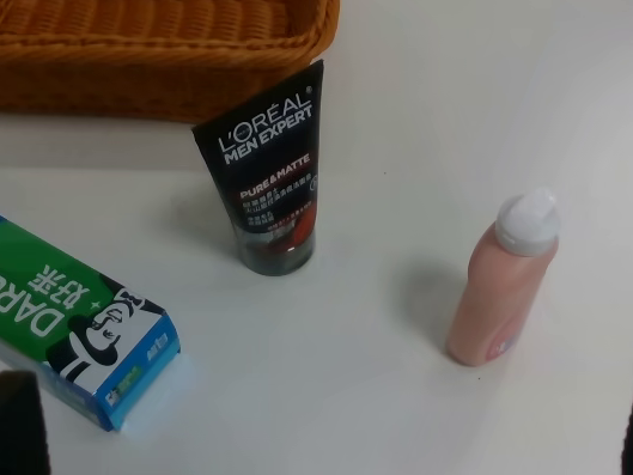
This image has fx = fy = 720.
Question: what depth is the dark tube at (x=272, y=172) at
Round it.
Answer: 38 cm.

Question: How far away from the viewer does the table at (x=610, y=132) sit? Round it.
Answer: 51 cm.

Question: Which is more close to camera, point (x=375, y=110) or the basket at (x=145, y=72)?
Answer: The basket at (x=145, y=72).

Question: Tell me the distance from the viewpoint to point (x=292, y=242). Round it.
Answer: 43 cm.

Question: how much farther is point (x=412, y=166) compared to point (x=499, y=409)
Round it.
Answer: 10 cm.

Question: Work out how far point (x=162, y=81) is from the camera's viewpoint. Round it.
Answer: 47 cm.

Question: Tell me how far into the scene point (x=80, y=208) sits, measured from the camera. Round it.
Answer: 48 cm.

Question: Check whether the distance from the camera to point (x=154, y=257) exceeds 75 cm. Answer yes or no.
Answer: No.

